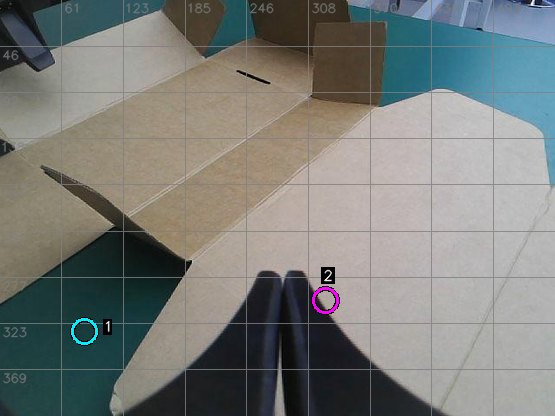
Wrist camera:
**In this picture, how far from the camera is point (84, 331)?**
around 295 millimetres

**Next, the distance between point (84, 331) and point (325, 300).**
around 166 millimetres

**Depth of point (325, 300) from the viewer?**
around 311 millimetres

